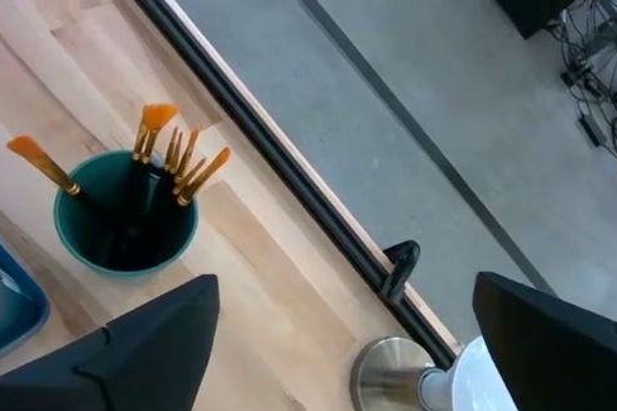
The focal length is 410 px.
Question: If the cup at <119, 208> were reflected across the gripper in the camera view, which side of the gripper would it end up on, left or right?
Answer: right

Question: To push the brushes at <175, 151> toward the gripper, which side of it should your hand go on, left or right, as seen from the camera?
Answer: left

